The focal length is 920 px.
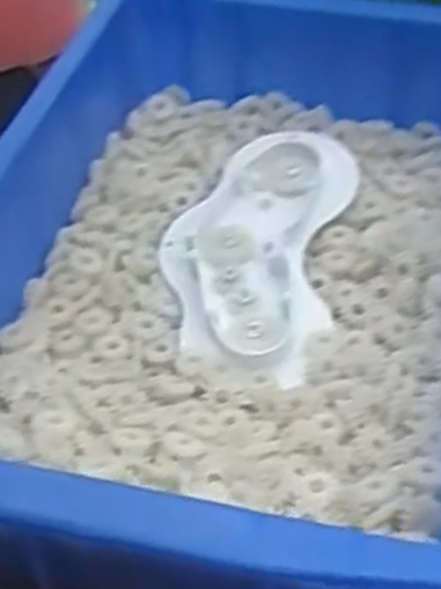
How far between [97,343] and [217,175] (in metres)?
0.111

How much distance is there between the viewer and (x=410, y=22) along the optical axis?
44.0 cm

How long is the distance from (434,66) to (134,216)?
161 millimetres

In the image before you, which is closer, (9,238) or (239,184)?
(9,238)

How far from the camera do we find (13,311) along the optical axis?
37.7 cm

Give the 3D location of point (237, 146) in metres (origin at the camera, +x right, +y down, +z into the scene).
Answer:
(0.009, -0.072, 0.457)

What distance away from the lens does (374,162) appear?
45.0 cm

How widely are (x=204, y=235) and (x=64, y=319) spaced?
0.071m

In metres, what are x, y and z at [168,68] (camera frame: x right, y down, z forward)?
(-0.026, -0.114, 0.480)

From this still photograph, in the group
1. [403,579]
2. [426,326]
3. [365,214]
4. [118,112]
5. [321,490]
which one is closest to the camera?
[403,579]

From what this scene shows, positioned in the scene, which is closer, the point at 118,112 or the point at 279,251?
the point at 279,251

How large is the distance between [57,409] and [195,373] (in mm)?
63

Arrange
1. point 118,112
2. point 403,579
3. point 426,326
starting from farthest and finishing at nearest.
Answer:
point 118,112 > point 426,326 > point 403,579

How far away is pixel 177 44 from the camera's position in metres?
0.475

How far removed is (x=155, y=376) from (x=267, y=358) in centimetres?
4.6

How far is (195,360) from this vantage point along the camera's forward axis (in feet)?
1.216

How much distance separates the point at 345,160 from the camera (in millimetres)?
441

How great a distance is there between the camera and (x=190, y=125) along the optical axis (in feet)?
1.561

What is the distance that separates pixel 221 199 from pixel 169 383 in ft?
0.339

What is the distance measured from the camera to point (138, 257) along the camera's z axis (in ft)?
1.352

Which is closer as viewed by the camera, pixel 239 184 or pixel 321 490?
pixel 321 490

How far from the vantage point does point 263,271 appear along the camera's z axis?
39.4cm

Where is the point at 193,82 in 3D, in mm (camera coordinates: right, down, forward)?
(-14, -110, 491)
